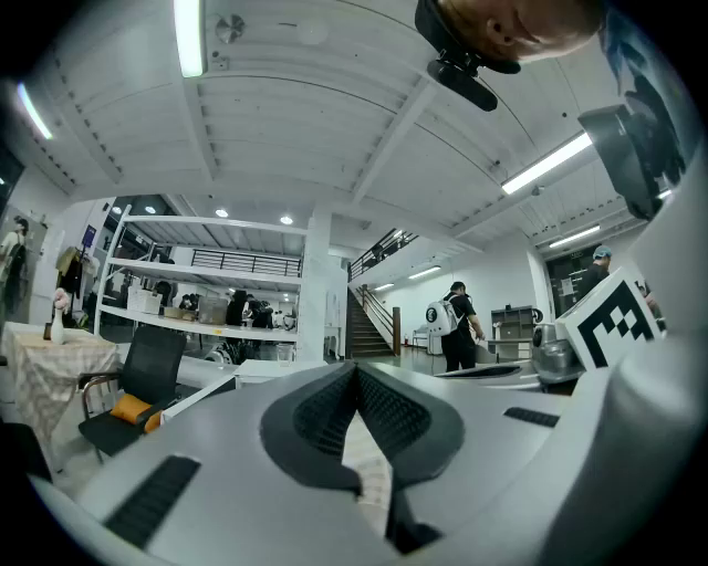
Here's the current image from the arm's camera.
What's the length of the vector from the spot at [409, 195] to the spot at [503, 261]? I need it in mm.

My estimate is 2600 mm.

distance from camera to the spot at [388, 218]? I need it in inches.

Somewhere near 90.4 in.

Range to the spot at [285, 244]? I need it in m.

Close to 1.561 m.

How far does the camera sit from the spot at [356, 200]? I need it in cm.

The spot at [356, 200] sits about 206.9 cm away.

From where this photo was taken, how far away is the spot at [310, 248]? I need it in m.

I'd estimate 1.298 m.

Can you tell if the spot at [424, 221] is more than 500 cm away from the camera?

No

